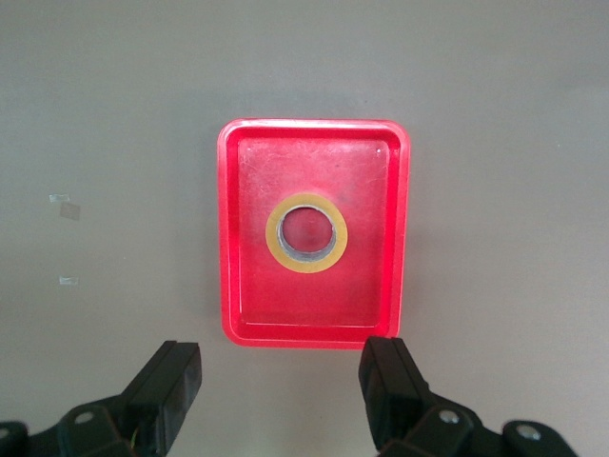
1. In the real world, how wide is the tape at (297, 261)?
Roughly 11.2 centimeters.
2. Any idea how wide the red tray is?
26.4 centimeters or so.
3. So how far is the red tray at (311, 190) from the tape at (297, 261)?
Just about 10.7 centimeters.
